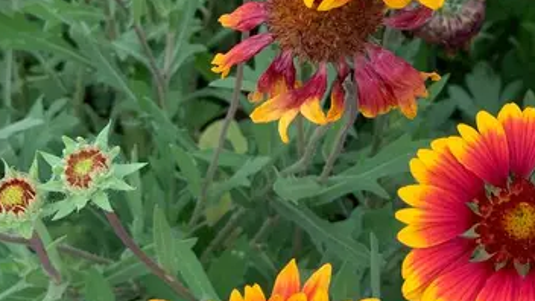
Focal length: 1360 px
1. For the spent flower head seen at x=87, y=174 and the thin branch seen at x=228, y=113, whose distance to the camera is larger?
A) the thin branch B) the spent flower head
A
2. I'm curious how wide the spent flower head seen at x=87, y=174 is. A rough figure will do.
21 millimetres
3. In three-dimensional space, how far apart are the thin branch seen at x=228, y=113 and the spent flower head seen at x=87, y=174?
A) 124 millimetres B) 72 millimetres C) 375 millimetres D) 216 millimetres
B
